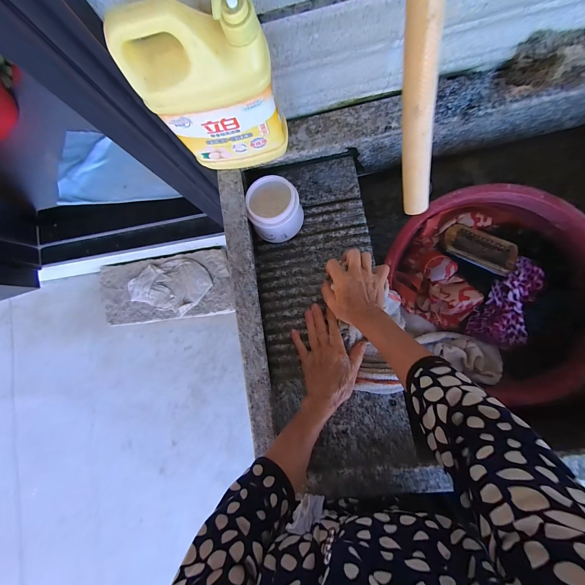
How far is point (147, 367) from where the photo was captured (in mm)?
1248

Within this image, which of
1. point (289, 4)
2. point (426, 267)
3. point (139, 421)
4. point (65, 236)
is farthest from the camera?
point (139, 421)

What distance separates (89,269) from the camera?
3.879ft

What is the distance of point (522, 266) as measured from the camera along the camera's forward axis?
0.48 metres

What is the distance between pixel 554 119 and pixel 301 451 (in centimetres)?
77.0

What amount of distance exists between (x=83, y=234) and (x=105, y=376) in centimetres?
68.8

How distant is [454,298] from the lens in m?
0.48

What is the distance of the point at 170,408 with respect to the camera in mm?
1226

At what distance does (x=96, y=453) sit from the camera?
127.1 centimetres

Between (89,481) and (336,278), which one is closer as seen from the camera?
(336,278)

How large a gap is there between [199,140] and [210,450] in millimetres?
1267

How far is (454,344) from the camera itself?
1.626 feet

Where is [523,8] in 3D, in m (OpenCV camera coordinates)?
(0.272, -0.335, 0.315)

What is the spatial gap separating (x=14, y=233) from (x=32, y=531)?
1521 millimetres

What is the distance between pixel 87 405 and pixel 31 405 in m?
0.33

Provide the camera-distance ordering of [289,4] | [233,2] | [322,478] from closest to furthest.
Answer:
[233,2]
[289,4]
[322,478]

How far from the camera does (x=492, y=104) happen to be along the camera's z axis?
0.40 meters

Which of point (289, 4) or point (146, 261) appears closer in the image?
point (289, 4)

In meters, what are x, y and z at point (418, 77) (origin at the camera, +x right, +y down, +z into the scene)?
(0.085, -0.144, 0.179)

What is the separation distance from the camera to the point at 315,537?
266mm

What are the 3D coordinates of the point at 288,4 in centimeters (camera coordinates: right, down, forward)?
(-0.4, -31.0, 28.7)

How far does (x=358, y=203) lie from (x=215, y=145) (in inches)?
10.91

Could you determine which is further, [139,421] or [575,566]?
[139,421]
